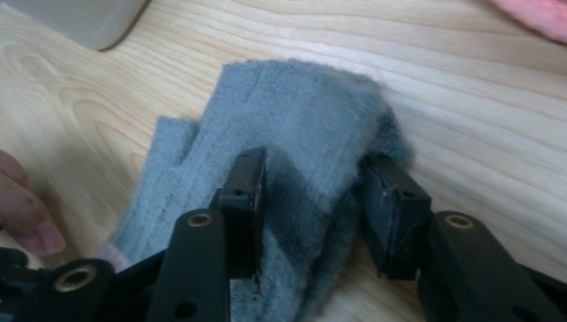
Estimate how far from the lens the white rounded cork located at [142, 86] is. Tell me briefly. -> I don't see the white rounded cork anywhere in the frame.
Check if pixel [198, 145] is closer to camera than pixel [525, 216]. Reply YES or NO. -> NO
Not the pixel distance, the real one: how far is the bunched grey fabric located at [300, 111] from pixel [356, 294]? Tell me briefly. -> Going straight from the bunched grey fabric located at [300, 111] to pixel [356, 294] covers 6.6 cm.
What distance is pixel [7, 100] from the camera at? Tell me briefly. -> Pixel [7, 100] is at a depth of 26.9 cm.
